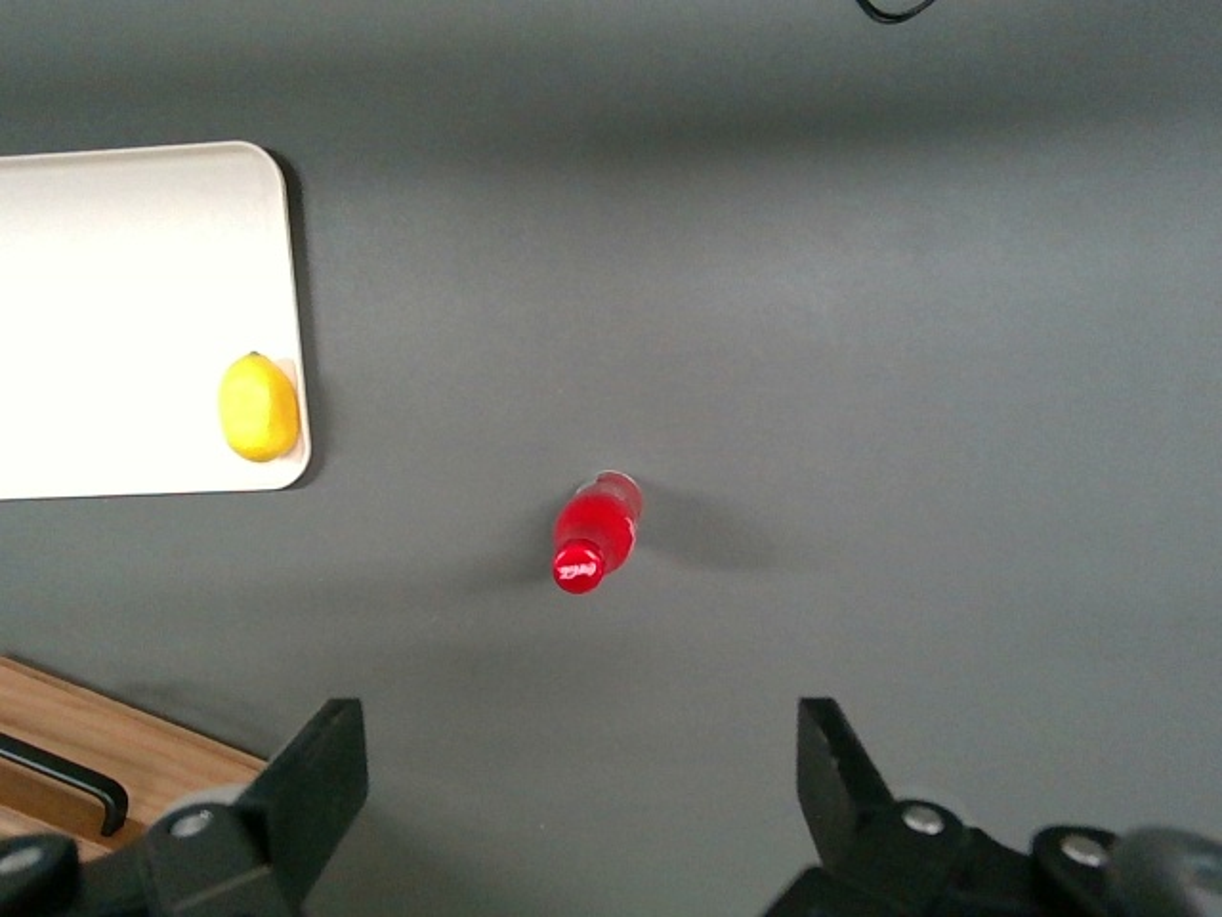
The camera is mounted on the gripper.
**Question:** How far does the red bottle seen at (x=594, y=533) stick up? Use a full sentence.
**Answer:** In this pose, the height of the red bottle seen at (x=594, y=533) is 19.1 cm.

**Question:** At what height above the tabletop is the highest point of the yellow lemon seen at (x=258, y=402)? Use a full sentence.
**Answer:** Measured up from the tabletop, the highest point of the yellow lemon seen at (x=258, y=402) is at 4.5 cm.

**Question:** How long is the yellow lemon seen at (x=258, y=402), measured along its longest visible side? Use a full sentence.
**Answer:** Physically, the yellow lemon seen at (x=258, y=402) is about 8.1 cm in length.

